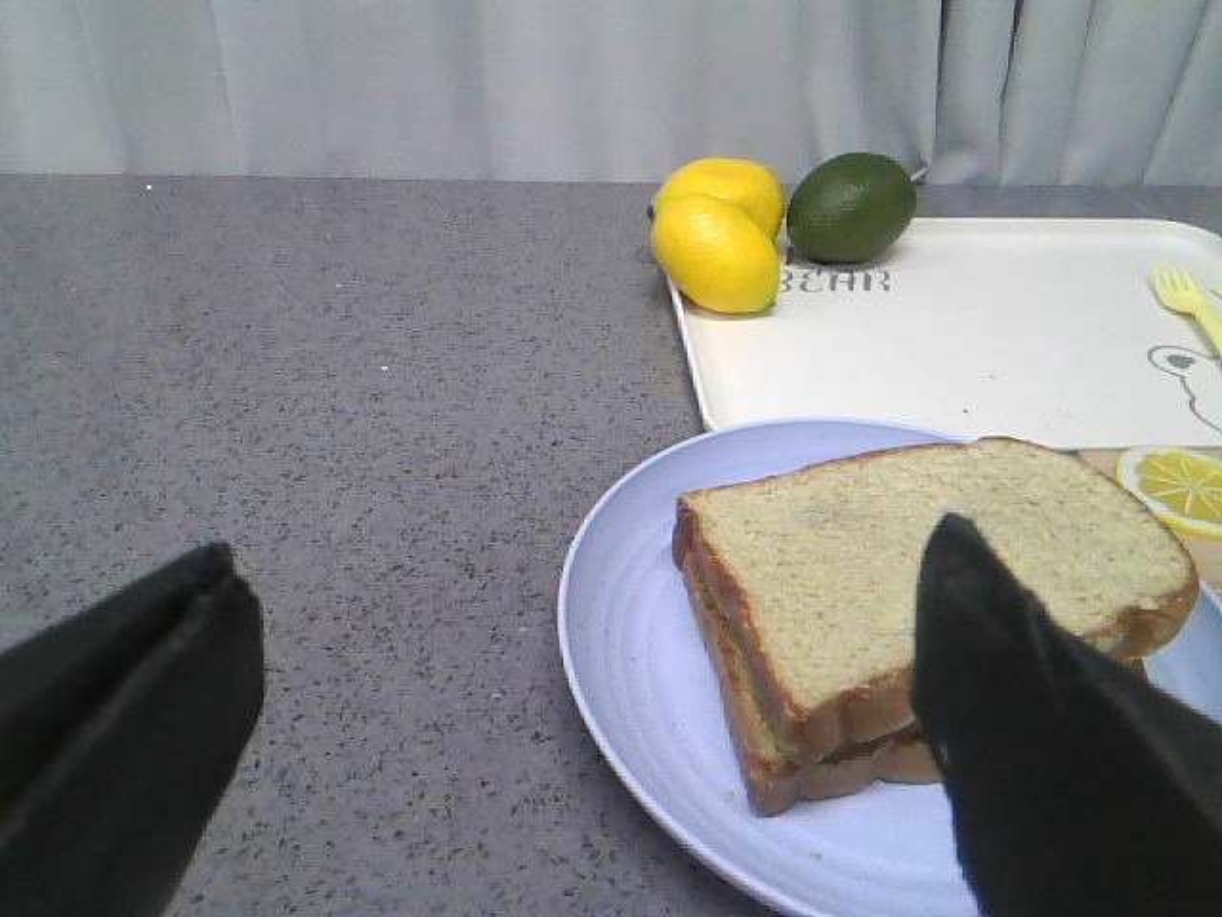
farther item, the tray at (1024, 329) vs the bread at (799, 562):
tray
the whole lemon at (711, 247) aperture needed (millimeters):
54
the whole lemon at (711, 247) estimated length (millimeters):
84
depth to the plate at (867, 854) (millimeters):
269
